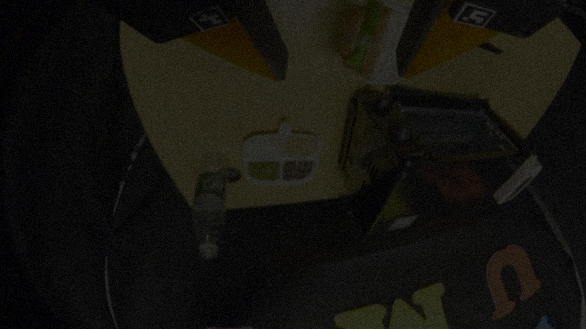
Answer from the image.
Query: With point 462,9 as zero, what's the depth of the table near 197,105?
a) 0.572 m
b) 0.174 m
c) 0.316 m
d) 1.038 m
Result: c) 0.316 m
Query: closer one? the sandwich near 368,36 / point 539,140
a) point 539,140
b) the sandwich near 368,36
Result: b) the sandwich near 368,36
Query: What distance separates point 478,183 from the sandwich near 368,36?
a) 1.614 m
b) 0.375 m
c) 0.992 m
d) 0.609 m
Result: b) 0.375 m
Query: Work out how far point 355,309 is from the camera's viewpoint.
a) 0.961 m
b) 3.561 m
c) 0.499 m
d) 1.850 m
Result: c) 0.499 m
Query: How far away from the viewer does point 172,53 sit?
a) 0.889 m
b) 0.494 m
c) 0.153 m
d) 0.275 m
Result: d) 0.275 m
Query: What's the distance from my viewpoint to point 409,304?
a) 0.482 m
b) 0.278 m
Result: a) 0.482 m
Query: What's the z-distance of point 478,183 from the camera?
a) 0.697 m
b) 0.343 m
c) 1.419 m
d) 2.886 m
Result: b) 0.343 m
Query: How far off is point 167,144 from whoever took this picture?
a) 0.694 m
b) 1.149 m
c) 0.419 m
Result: c) 0.419 m
